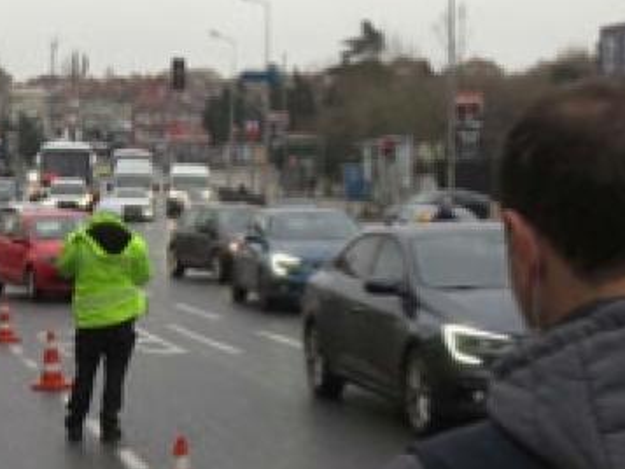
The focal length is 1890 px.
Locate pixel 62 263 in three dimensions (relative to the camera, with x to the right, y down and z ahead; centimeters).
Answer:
(-175, 21, 1345)

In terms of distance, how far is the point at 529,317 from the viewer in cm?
218

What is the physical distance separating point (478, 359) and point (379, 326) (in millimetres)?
1670

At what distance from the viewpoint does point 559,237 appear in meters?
2.11

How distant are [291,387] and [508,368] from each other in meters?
15.0

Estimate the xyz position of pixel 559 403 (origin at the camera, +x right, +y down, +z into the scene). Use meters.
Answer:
(0.26, 0.18, 1.97)

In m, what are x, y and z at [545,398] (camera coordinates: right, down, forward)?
(0.25, 0.17, 1.98)

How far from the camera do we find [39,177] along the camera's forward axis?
69106mm

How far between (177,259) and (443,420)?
23.8 m

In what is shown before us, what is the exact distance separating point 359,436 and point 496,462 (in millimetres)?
11651

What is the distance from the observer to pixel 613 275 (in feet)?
6.88

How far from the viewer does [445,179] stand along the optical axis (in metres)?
71.0

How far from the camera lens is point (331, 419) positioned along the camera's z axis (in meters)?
14.6

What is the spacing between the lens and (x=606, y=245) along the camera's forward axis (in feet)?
6.86

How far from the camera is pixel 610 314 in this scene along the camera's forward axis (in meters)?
2.03

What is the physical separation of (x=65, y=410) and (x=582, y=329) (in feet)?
44.1

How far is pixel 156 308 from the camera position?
27957 mm
